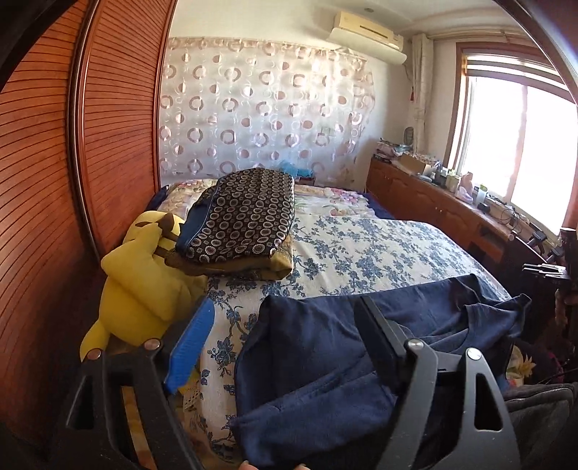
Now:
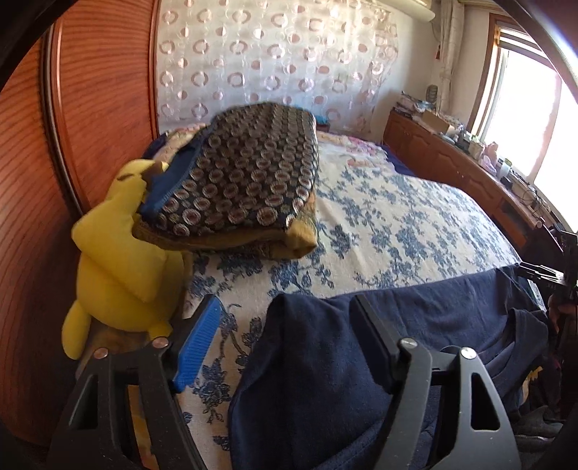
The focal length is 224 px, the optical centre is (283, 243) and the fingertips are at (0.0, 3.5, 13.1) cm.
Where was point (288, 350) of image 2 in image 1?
[273, 328]
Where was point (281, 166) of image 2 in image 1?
[267, 218]
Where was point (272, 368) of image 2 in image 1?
[263, 339]
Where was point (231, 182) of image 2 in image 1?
[234, 229]
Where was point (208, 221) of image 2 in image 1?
[222, 252]
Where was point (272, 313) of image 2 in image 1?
[262, 307]
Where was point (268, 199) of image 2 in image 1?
[259, 239]
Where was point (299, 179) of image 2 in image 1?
[278, 226]
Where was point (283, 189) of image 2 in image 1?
[268, 233]
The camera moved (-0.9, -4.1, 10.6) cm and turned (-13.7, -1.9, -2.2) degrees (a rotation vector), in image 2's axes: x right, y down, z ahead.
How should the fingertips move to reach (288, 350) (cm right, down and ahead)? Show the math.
Match in image 1: (273, 328)
Lens distortion: small
Corrected for the turn = (273, 328) rotated by (13.7, 1.9, 2.2) degrees = (279, 270)
Shift in y = 270 - 350 = -80 px
Pixels from centre = 270 - 243 = 27 px
Depth = (focal length × move down - pixels from centre × move ahead) / shift = (224 × (-4.1) - 27 × 10.6) / (-80) = (-918.4 - 286.2) / (-80) = -1204.6 / (-80) = 15.1 cm
Right of the camera ≈ 0.4 cm
Down from the camera ≈ 7.9 cm
From the fingertips = (right, down, depth) - fingertips = (0.4, 7.9, 15.1) - (0.0, 3.5, 13.1) = (0.4, 4.4, 2.0) cm
Between the fingers? no
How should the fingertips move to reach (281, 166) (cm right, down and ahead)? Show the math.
Match in image 1: (267, 218)
Lens distortion: small
Corrected for the turn = (267, 218) rotated by (13.7, 1.9, 2.2) degrees = (276, 161)
Shift in x = 276 - 281 = -5 px, too small to triangulate
Depth ≈ 21.6 cm
Right of the camera ≈ -0.2 cm
Down from the camera ≈ -7.7 cm
From the fingertips = (right, down, depth) - fingertips = (-0.2, -7.7, 21.6) - (0.0, 3.5, 13.1) = (-0.2, -11.2, 8.5) cm
Between the fingers? no
